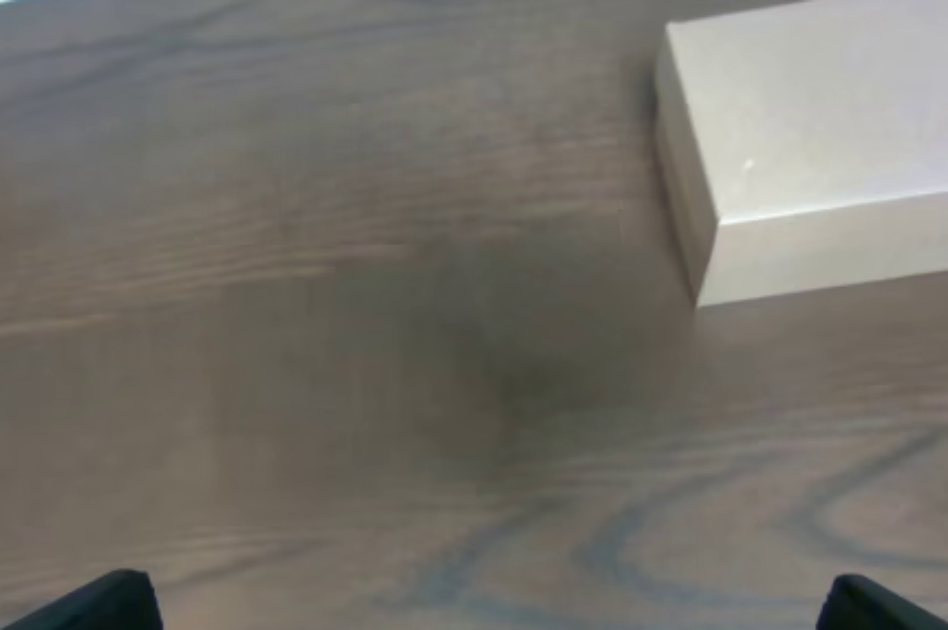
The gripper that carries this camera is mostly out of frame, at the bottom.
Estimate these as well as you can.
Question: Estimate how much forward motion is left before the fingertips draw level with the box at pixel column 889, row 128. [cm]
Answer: Roughly 29.7 centimetres ahead of the tips.

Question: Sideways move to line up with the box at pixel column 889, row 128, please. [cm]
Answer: Estimate: 20.2 centimetres to the right.

